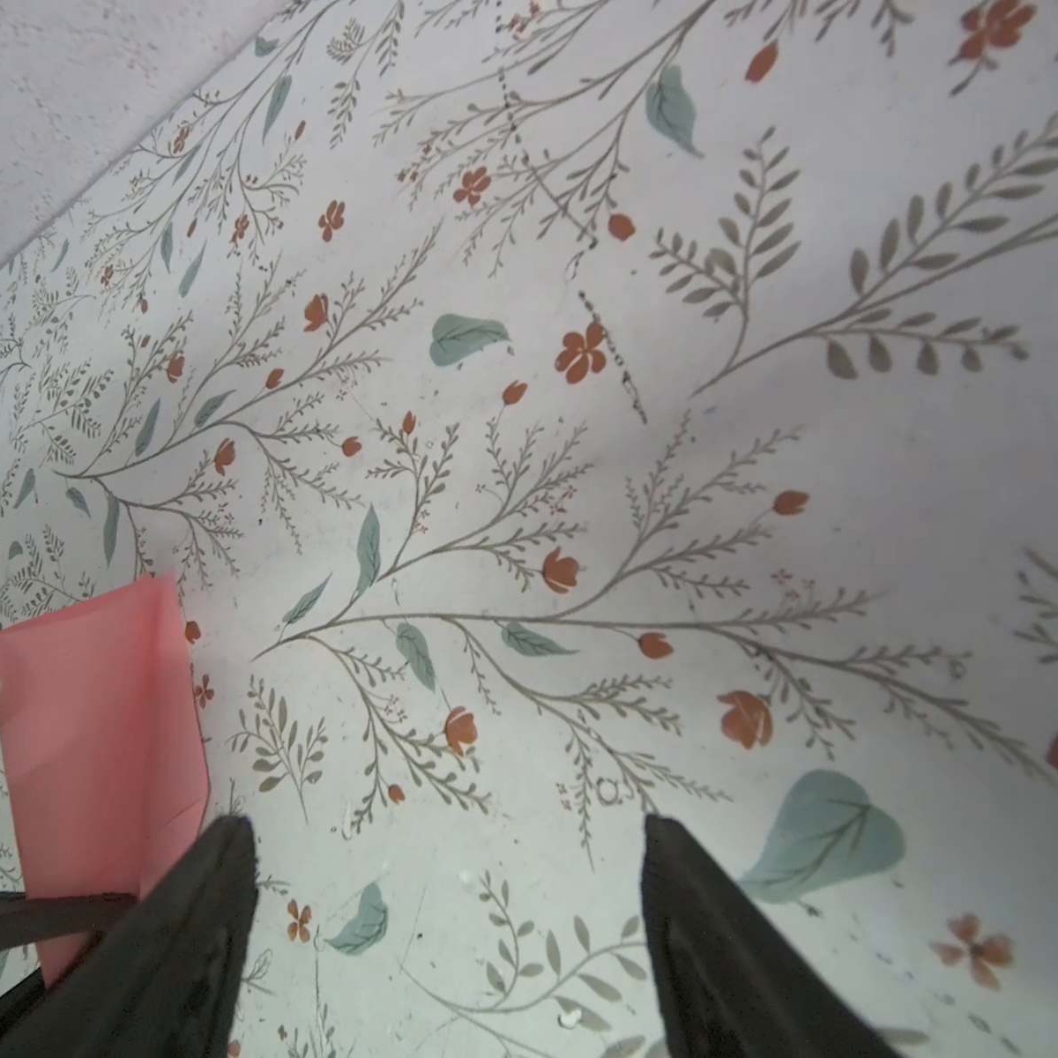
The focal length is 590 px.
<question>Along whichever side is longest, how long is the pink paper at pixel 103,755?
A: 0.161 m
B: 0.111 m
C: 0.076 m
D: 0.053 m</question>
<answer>B</answer>
